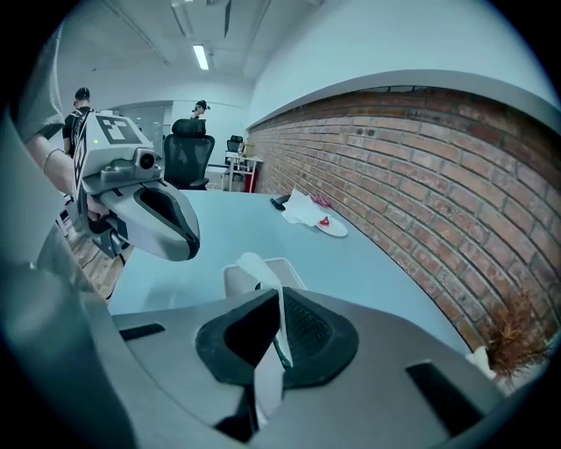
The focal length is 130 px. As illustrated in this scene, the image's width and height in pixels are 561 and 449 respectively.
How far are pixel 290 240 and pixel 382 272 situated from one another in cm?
32.1

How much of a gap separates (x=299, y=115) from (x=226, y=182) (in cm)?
200.1

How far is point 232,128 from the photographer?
3.517m

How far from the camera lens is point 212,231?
0.342m

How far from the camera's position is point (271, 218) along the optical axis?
1.558 feet

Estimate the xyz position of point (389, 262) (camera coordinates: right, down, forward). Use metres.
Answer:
(0.406, 0.151, 0.407)

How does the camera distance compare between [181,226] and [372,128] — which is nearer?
[181,226]

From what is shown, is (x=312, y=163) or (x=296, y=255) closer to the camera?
(x=296, y=255)

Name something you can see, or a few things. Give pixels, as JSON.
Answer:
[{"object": "tissue", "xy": [251, 263]}, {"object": "box", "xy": [236, 280]}]

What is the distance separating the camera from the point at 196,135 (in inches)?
36.46

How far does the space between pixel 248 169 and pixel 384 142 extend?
2.051 metres

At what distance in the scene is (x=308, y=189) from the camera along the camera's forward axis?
0.971m

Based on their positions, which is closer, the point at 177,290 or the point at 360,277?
the point at 177,290

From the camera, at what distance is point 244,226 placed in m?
0.397

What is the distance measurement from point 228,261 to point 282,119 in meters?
1.773

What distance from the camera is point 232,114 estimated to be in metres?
3.304

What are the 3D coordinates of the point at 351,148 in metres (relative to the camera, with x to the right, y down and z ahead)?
(0.370, -0.393, 0.600)

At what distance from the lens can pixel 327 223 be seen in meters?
0.513
